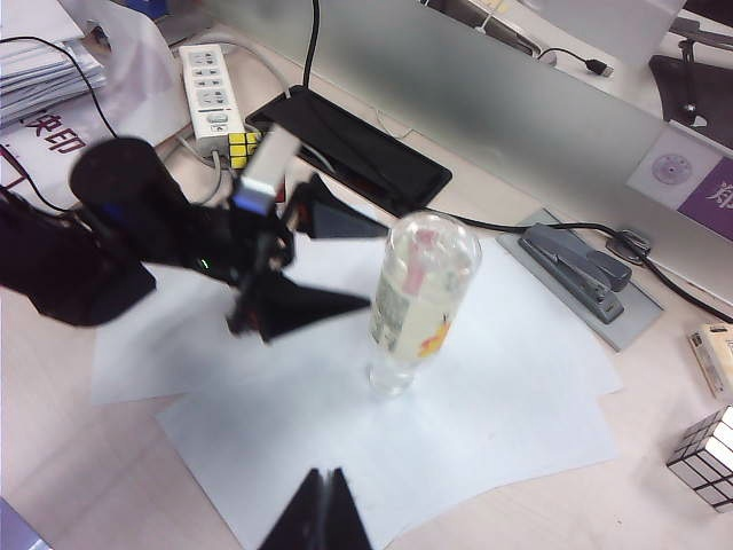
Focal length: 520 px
<question>What's the depth to the spot at pixel x=415, y=148? Measure in m. Just the number.</question>
<answer>0.702</answer>
<question>Which lies at a shorter distance from the camera: the bottle at pixel x=418, y=303 or the power strip at pixel x=212, y=80?</question>
<answer>bottle</answer>
<question>Need the farther of the spot at pixel x=255, y=70 and the spot at pixel x=369, y=460 from the camera.</question>
<answer>spot at pixel x=255, y=70</answer>
<question>If I drew a straight line from the bottle at pixel x=418, y=303 to the spot at pixel x=701, y=320, how long would it be? Measure in m. Just the number.</question>
<answer>0.429</answer>
<question>How much distance separates the camera from the spot at pixel x=701, y=320? Measure in m. Just the number.</question>
<answer>0.594</answer>
<question>how far is it the spot at pixel x=369, y=460 to the power strip at pixel x=212, y=80
Measure in m. Just the number.</question>
<answer>0.498</answer>
<question>In this picture, how far from the camera is the spot at pixel x=672, y=423? Measure in m. Just the number.</question>
<answer>0.516</answer>
<question>distance from the spot at pixel x=255, y=70 to the spot at pixel x=89, y=445? Measure in m. Just the number.</question>
<answer>0.538</answer>
